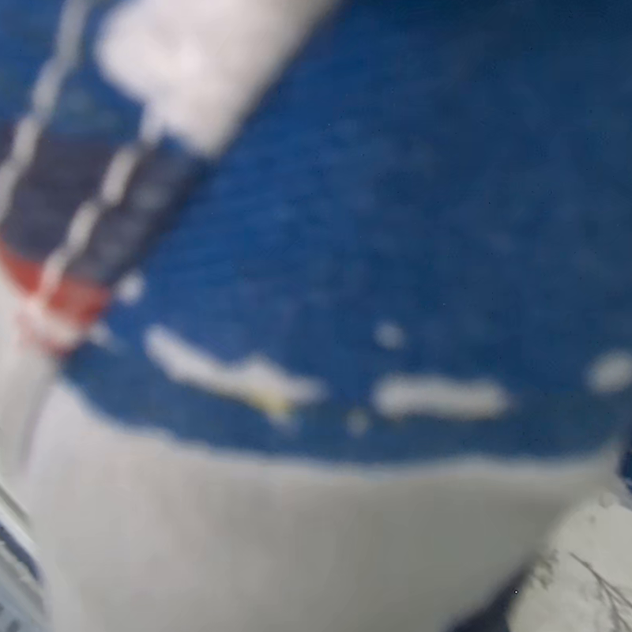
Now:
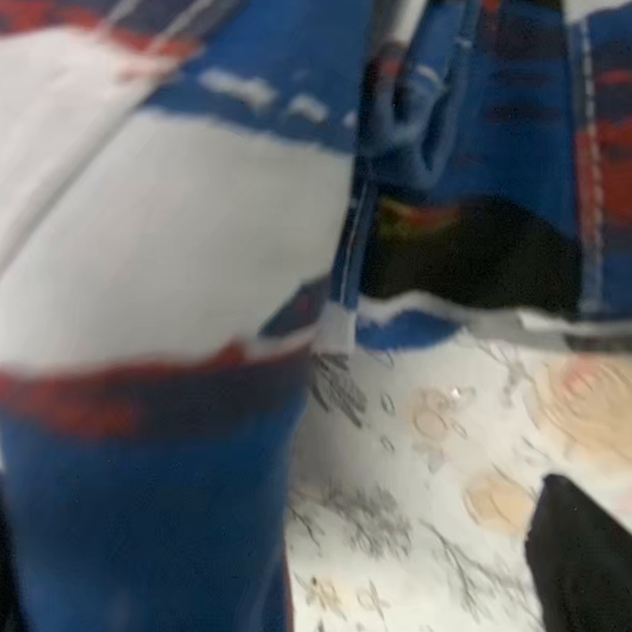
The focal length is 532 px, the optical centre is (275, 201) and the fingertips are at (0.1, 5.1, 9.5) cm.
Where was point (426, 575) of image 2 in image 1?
[565, 610]
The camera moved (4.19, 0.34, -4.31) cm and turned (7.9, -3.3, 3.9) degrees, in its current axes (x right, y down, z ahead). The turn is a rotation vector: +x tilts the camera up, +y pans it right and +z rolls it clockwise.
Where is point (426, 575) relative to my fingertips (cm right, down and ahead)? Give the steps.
In image 1: (565, 610)
Lens distortion: small
Without the rotation = (565, 610) rotated by (-7.9, 3.3, -3.9) degrees = (683, 735)
Parallax in x = 683 - 426 = 257 px
Pixels from centre = 683 - 275 = 408 px
Depth = (focal length * move right - pixels from centre * move ahead) / parallax = (532 * 4.19 - 408 * (-4.31)) / 257 = (2229.08 - (-1758.48)) / 257 = 3987.56 / 257 = 15.5 cm
Right of the camera: about 4.4 cm
Down from the camera: about 10.2 cm
Offset = (right, down, depth) - fingertips = (4.4, 10.2, 15.5) - (0.1, 5.1, 9.5) = (4.3, 5.1, 6.0) cm
Between the fingers? no
